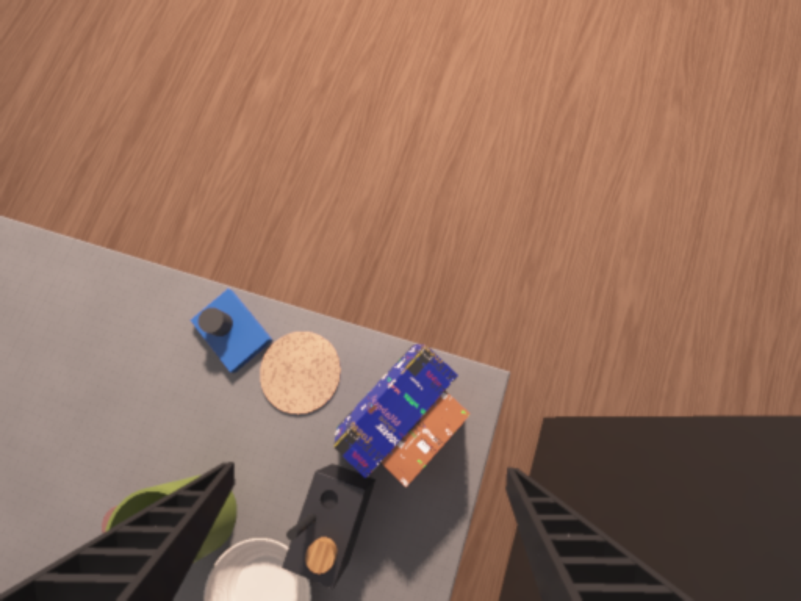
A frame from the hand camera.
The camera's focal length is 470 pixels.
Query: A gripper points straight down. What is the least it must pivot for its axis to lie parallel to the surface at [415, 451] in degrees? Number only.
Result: 90
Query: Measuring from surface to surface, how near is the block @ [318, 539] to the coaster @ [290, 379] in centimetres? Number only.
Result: 5.8
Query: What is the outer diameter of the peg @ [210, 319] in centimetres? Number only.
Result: 2.8
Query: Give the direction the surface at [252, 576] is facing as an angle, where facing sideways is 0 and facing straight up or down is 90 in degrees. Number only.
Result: 90
